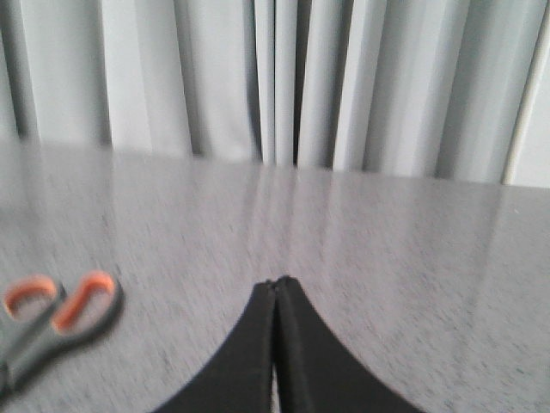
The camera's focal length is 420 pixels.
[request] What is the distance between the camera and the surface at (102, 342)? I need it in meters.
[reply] around 0.258 meters
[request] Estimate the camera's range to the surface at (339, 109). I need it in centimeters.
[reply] around 66.8 centimeters
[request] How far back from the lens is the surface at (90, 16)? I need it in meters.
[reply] around 0.636 meters
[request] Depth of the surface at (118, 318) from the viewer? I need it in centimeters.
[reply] around 28.0 centimeters
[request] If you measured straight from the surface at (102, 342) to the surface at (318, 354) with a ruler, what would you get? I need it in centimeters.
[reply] around 22.2 centimeters
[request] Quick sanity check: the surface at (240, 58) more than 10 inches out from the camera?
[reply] yep
